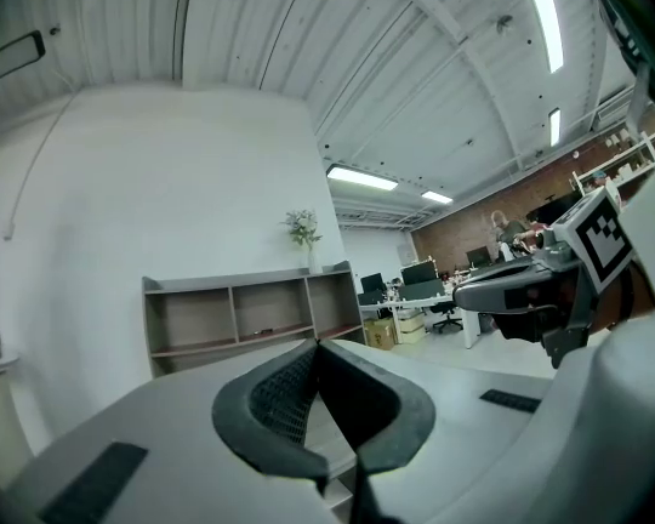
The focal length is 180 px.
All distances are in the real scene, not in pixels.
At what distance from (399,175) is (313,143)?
7.526ft

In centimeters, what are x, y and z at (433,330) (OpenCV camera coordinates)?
(206.3, 133.9, 322.9)

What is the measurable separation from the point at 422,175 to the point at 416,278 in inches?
77.62

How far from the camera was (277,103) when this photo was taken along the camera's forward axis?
122.1 cm

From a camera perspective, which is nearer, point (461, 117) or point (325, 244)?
point (325, 244)

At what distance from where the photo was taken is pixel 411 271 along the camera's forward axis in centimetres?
287.9

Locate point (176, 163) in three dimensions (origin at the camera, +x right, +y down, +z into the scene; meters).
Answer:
(-0.882, -0.578, 0.788)

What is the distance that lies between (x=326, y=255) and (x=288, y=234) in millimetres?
273

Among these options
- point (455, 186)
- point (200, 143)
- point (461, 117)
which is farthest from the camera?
point (455, 186)

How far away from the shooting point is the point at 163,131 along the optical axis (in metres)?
0.751

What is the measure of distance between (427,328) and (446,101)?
376.3cm

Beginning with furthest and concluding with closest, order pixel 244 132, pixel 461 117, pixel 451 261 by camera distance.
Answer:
1. pixel 451 261
2. pixel 461 117
3. pixel 244 132

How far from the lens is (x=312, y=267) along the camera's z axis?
40.42 inches

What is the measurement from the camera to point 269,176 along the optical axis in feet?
3.515

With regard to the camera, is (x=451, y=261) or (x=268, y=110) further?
(x=451, y=261)

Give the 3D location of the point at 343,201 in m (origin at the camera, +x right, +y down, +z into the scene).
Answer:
(0.322, -1.149, 3.394)

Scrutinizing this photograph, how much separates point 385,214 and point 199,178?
4.160m

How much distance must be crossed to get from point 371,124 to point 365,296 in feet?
9.699

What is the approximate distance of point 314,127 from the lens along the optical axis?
1.759 metres

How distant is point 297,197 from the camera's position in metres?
1.142

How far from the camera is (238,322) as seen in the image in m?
0.829

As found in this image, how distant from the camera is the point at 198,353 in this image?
0.664 metres

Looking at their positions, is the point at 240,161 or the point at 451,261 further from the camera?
the point at 451,261
